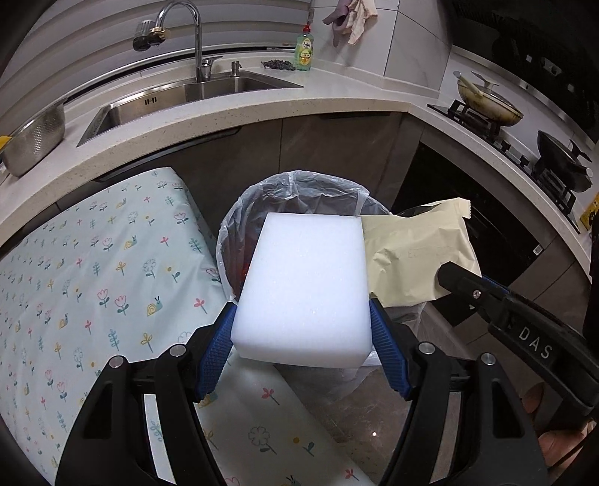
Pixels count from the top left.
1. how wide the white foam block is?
0.066 m
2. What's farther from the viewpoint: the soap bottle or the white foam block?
The soap bottle
